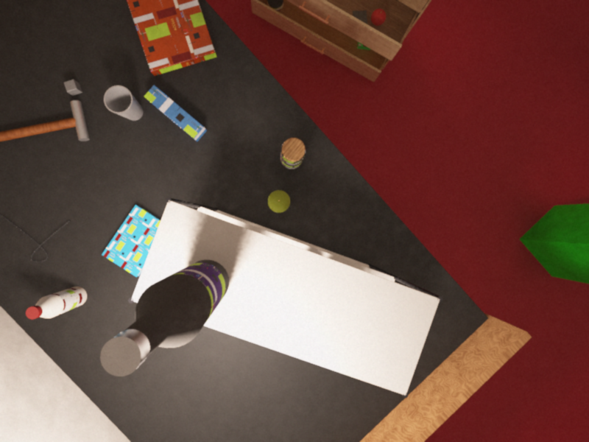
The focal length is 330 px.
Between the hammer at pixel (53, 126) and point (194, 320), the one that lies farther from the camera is the hammer at pixel (53, 126).
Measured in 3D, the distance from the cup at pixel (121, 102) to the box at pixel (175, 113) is 15.6 centimetres.
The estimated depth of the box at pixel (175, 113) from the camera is 93.2 centimetres.
